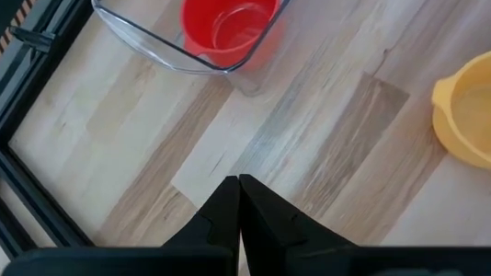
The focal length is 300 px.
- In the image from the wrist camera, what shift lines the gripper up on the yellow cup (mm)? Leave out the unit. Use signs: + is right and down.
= (186, -9)
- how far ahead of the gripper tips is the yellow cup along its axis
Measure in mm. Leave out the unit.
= 127
